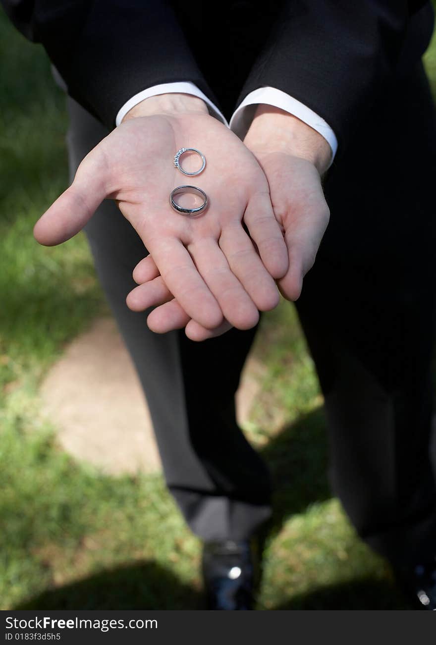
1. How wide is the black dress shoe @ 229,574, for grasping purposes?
0.12 meters
